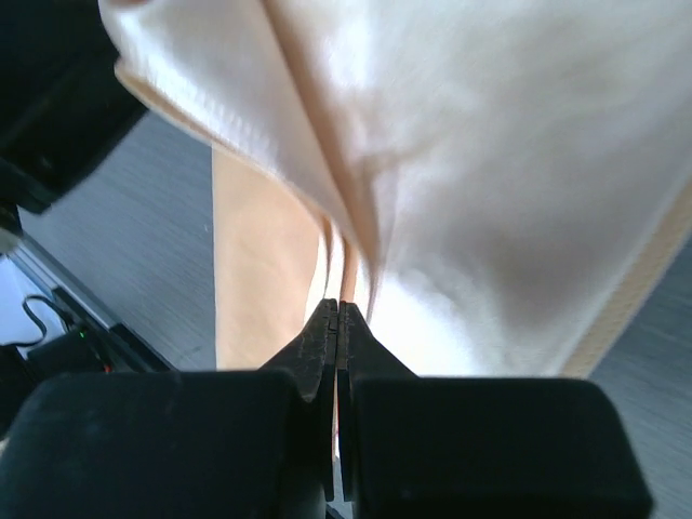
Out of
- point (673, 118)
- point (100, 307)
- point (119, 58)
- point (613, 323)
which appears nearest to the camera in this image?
point (673, 118)

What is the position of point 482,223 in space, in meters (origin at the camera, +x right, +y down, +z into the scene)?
(0.041, -0.011, 0.129)

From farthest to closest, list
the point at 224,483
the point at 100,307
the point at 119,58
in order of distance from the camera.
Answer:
the point at 100,307
the point at 119,58
the point at 224,483

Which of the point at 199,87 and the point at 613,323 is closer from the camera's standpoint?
the point at 613,323

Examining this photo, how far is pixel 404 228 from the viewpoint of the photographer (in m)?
0.148

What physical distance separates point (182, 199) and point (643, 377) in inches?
9.06

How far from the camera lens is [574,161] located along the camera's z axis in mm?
108

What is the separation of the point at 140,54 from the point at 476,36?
0.106 metres

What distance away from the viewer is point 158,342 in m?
0.374

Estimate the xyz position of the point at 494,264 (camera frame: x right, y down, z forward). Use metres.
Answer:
(0.046, 0.002, 0.132)

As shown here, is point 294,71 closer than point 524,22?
No

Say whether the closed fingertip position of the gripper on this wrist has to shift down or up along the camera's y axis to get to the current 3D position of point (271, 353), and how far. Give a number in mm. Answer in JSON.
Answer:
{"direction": "down", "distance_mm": 34}

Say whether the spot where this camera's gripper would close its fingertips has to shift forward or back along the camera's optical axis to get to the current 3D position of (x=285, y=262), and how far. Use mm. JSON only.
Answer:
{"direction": "forward", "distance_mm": 46}

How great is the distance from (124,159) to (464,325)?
238mm

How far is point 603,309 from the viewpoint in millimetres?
118

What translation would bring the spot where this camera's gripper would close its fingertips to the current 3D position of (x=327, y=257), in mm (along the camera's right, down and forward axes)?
(-5, -18, 22)

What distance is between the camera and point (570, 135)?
0.106 m

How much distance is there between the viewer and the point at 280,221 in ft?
0.616

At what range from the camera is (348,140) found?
0.489 ft

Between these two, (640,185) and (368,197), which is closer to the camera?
(640,185)

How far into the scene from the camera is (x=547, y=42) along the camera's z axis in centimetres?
10.1

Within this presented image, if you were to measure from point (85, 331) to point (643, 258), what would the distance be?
53.0 centimetres

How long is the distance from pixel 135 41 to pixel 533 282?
14.7 cm

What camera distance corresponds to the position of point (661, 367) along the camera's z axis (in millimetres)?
116

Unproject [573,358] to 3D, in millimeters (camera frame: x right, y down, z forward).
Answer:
(69, 31, 129)

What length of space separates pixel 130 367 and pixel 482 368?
39.6 centimetres

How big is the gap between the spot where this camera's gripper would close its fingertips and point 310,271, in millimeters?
40
